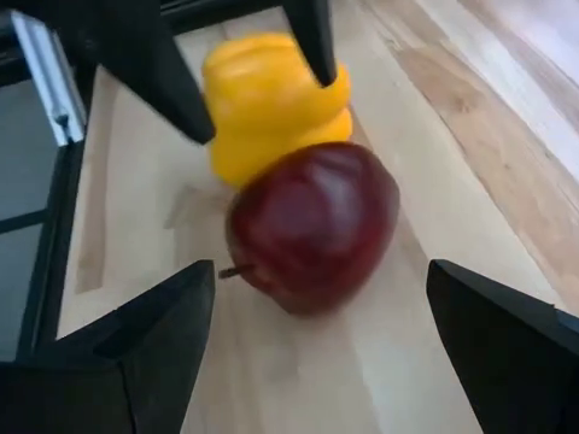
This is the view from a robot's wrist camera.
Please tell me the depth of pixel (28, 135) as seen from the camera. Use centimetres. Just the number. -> 30
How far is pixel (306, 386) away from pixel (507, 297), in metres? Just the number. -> 0.11
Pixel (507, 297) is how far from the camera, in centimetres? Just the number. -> 8
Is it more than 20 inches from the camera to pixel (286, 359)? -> Nope.
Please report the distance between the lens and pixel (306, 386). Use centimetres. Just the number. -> 16
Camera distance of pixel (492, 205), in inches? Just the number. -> 8
